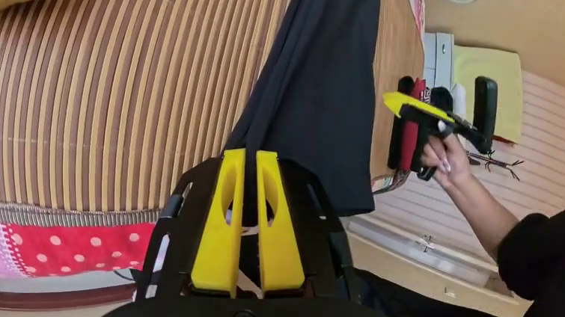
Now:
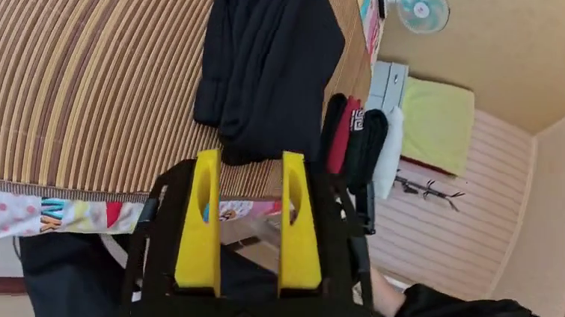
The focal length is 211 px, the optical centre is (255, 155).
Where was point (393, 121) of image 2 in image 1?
[456, 96]
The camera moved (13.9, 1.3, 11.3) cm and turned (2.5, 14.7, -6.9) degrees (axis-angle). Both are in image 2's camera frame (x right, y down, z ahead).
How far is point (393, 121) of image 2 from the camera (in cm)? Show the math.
Match in image 1: (456, 96)
Lens distortion: too large to triangulate
Depth: about 77.9 cm
